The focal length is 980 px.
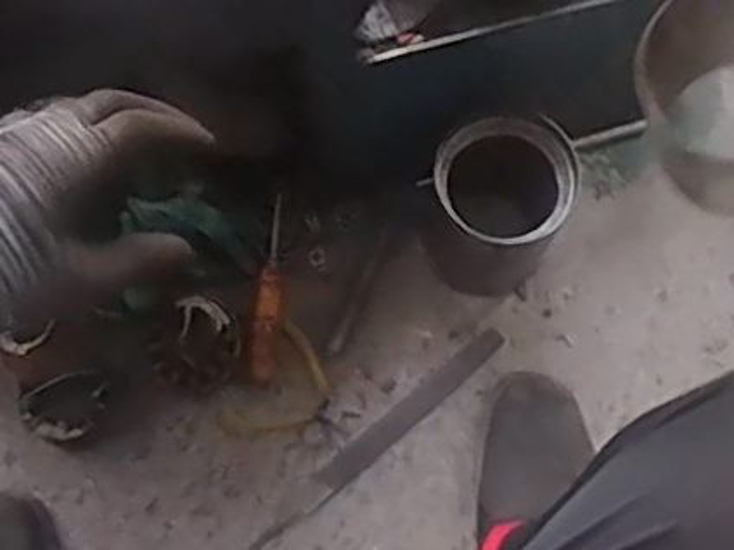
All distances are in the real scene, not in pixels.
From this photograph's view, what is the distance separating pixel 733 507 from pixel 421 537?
20.25 inches

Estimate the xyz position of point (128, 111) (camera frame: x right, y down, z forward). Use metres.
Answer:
(-0.113, -0.078, 0.473)

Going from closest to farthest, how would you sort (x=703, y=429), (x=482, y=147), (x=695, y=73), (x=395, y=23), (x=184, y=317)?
(x=703, y=429) → (x=695, y=73) → (x=395, y=23) → (x=482, y=147) → (x=184, y=317)

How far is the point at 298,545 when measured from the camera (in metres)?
0.88

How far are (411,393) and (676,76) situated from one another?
45.9 centimetres

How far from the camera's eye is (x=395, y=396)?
90.8cm

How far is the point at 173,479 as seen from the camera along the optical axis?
35.28 inches

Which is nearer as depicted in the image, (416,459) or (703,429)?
(703,429)

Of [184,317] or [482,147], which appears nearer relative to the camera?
[482,147]

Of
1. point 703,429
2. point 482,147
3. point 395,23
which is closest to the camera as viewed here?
point 703,429

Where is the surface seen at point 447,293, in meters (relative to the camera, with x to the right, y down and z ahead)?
(0.076, 0.017, 0.927)

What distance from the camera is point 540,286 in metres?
0.94

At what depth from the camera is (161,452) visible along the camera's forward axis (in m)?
0.90

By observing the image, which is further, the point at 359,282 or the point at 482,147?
the point at 359,282

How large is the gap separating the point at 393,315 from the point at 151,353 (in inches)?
8.84

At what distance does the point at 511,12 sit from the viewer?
736 millimetres

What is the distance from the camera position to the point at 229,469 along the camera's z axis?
0.90m

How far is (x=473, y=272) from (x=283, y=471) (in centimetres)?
25.3

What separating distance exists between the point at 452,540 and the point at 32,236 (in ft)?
1.79

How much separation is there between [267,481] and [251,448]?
3.3 cm

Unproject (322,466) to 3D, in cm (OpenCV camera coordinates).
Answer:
(-4.0, 17.3, 89.1)

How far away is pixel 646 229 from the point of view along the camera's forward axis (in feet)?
3.14

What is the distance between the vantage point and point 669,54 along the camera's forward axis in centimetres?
50.7
